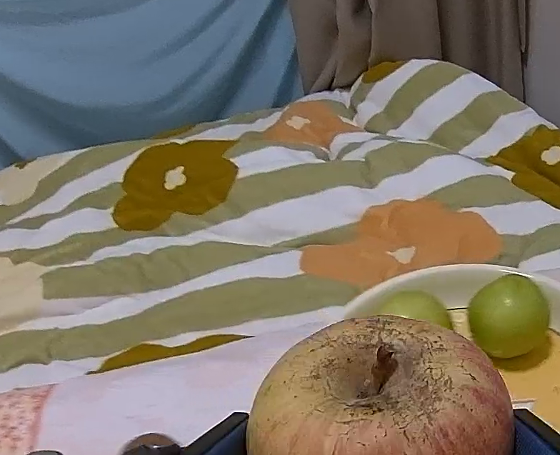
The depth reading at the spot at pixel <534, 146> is 901 millimeters.
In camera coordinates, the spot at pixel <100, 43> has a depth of 1389 millimeters.
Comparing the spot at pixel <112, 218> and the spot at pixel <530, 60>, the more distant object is the spot at pixel <530, 60>.
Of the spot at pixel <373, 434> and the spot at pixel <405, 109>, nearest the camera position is the spot at pixel <373, 434>.
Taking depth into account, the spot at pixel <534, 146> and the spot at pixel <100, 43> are 1153 millimeters apart.
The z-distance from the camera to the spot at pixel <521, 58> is 1362 millimeters.
